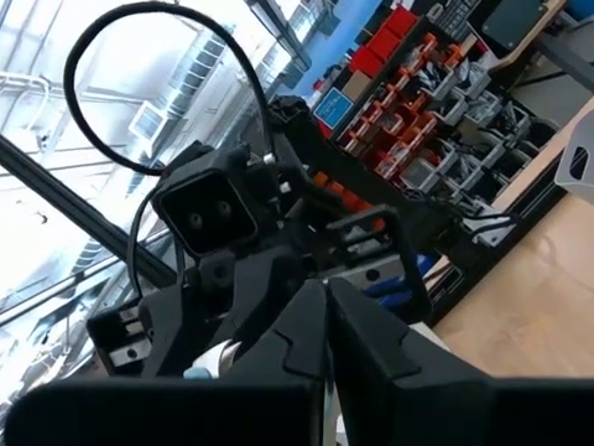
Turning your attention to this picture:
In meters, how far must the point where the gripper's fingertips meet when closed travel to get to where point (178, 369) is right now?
0.091

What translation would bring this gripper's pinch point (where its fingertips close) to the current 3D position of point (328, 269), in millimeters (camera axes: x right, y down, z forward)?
(8, 4, 90)

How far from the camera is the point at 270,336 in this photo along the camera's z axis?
71 millimetres

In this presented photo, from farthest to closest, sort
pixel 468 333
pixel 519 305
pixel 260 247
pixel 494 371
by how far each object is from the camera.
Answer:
pixel 468 333, pixel 519 305, pixel 494 371, pixel 260 247

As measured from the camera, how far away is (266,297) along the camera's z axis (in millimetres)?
171

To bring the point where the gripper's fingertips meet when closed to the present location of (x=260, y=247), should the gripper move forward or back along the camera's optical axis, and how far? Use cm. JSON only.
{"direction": "forward", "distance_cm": 11.1}

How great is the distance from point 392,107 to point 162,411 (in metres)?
2.352

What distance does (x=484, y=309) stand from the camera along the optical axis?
56.9 centimetres

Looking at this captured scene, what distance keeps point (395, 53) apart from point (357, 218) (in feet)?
7.063

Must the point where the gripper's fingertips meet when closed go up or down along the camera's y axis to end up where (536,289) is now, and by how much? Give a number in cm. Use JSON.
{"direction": "down", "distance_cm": 6.3}

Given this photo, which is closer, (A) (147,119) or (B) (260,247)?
(B) (260,247)

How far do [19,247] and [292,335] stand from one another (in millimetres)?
4095

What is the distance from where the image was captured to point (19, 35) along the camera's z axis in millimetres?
2446

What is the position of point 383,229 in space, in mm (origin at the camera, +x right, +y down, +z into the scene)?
(41, 3, 192)

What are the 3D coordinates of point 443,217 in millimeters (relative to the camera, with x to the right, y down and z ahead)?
(226, -8, 627)

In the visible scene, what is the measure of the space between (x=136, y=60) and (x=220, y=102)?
1190 millimetres

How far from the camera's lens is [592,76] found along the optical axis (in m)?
2.151

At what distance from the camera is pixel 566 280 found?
18.42 inches

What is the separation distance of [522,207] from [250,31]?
420.8 centimetres

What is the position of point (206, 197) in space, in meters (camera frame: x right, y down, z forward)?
(-0.048, -0.013, 0.211)

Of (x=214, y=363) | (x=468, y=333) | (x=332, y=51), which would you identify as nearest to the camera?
(x=214, y=363)

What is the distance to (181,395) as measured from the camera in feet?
0.113

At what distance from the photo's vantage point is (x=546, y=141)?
2.095 m

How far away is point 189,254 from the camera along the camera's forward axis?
224 mm

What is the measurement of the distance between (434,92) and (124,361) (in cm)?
216.0

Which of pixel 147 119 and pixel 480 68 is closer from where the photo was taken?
pixel 480 68
